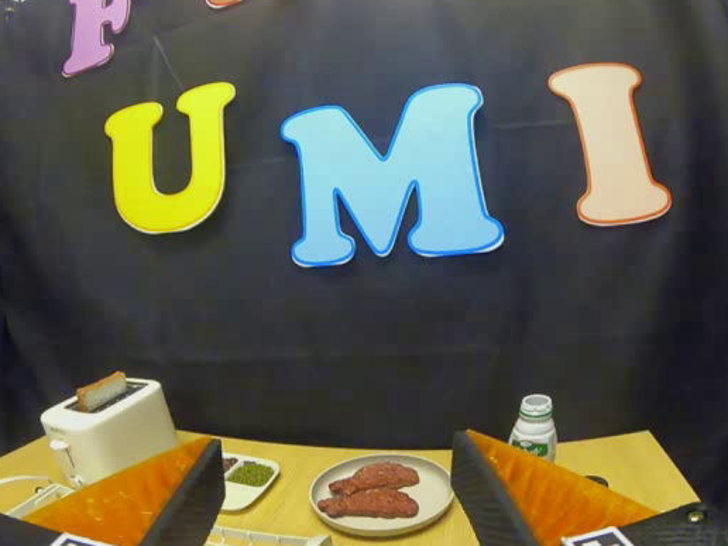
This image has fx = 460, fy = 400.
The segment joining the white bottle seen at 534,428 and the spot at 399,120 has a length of 57 centimeters.
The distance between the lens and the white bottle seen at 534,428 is 47 centimeters.
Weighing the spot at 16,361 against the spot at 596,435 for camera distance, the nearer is the spot at 596,435.
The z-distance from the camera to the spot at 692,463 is 65 centimeters.
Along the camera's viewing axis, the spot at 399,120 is 73 centimeters out.
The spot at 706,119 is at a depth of 60 centimeters.
